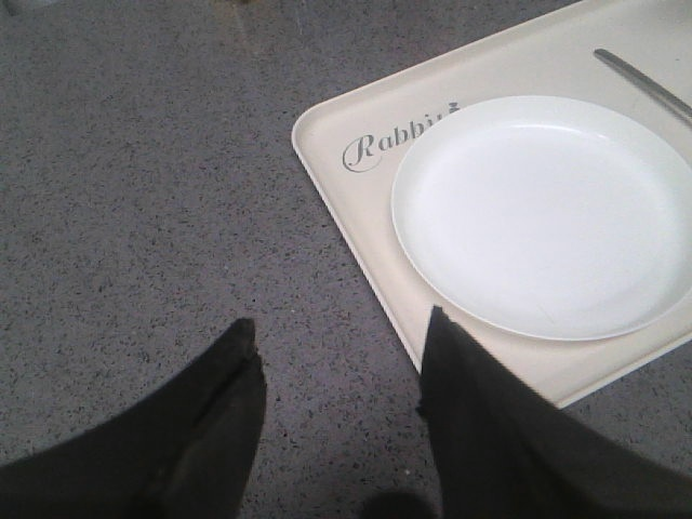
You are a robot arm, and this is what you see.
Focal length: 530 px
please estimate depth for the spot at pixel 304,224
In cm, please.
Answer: 35.9 centimeters.
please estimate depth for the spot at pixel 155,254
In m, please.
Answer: 0.356 meters.
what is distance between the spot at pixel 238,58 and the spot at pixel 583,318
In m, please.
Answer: 0.349 meters.
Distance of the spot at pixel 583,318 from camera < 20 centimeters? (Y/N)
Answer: N.
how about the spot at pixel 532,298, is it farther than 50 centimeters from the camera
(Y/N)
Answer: N.
